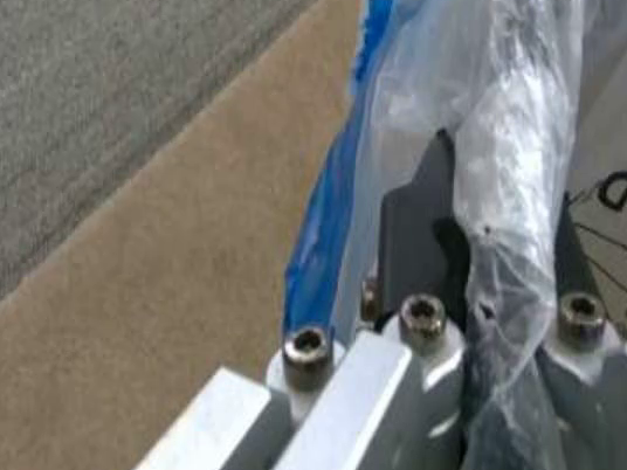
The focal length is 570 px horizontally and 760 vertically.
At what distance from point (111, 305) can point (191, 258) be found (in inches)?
2.72

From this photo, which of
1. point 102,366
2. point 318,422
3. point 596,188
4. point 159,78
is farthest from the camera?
point 159,78

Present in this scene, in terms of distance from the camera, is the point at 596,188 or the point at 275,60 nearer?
the point at 596,188

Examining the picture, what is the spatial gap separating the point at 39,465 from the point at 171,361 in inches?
4.00

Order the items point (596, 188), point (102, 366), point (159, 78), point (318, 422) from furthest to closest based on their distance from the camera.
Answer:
point (159, 78) > point (102, 366) > point (596, 188) > point (318, 422)

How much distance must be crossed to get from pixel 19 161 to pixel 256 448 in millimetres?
554

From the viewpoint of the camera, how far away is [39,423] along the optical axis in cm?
46.9

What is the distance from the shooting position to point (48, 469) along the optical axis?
1.494 feet

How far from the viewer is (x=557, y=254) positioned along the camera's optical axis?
104 mm

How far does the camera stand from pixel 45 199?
0.556 m

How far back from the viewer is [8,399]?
475mm

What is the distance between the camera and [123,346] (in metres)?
0.498

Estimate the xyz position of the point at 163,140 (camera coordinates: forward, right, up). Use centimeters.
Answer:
(59.3, -14.5, 7.1)

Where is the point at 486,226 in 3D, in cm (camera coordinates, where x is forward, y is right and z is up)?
(10.2, 3.2, 0.1)

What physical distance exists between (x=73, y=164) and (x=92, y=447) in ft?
0.691

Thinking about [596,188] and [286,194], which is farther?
[286,194]

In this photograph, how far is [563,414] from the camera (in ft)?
0.310

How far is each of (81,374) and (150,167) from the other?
0.159 m

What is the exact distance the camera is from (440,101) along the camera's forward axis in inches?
5.50

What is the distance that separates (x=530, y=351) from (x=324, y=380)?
3.5 centimetres

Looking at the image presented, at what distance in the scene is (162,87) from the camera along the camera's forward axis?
62.3 centimetres

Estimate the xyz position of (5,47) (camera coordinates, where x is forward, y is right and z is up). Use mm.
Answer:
(628, -309, 145)
